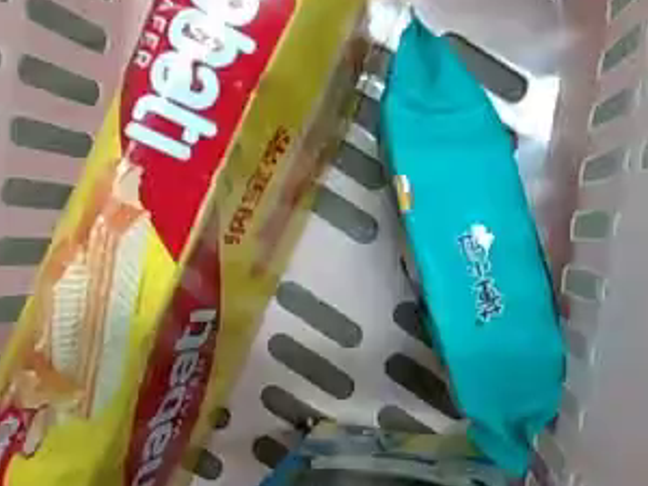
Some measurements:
Measure longest side of the teal packet @ <469, 286>. Answer in a sentence. Answer: Measured along its longest side, the teal packet @ <469, 286> is about 13.1 cm.
Planning a pinch grasp on the teal packet @ <469, 286>: how wide is it? Answer in a sentence. Answer: The width of the teal packet @ <469, 286> is 3.7 cm.
depth check: the teal packet @ <469, 286> vs the yellow packet @ <186, 167>, which is farther
Answer in a sentence. Answer: Measured from the camera, the farther of the teal packet @ <469, 286> and the yellow packet @ <186, 167> is the teal packet.
